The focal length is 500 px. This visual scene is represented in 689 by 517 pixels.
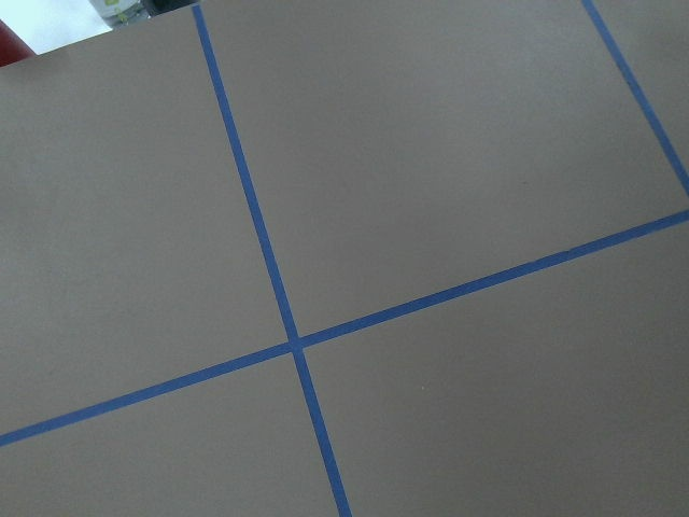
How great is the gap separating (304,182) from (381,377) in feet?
0.665

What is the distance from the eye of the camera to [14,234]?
19.87 inches

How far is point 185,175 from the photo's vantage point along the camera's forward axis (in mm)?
508

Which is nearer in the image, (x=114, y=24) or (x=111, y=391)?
(x=111, y=391)

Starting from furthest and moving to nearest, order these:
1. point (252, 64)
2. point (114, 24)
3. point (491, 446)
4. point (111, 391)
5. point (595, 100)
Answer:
1. point (114, 24)
2. point (252, 64)
3. point (595, 100)
4. point (111, 391)
5. point (491, 446)

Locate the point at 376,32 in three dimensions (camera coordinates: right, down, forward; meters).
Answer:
(0.033, -0.244, 0.534)

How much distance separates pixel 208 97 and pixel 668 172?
0.464 metres

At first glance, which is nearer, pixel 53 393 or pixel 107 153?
pixel 53 393

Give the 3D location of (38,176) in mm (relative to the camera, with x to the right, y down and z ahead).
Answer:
(-318, -89, 519)

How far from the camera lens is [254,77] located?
53.0cm

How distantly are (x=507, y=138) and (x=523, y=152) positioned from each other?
0.069 ft

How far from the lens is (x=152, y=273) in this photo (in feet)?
1.593

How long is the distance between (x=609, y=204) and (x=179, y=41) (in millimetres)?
476

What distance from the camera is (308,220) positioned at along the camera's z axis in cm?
48.9

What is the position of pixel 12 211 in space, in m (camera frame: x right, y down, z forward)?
(-0.340, -0.051, 0.511)

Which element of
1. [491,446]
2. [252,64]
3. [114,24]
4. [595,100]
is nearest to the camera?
[491,446]

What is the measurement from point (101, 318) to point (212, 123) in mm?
223

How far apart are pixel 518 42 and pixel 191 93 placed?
0.347 meters

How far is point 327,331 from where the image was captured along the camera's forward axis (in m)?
0.462

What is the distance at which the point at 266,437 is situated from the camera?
0.443 m

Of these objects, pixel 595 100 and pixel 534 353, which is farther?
pixel 595 100

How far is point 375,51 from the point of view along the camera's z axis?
0.529 metres

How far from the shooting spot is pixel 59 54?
1.812 ft
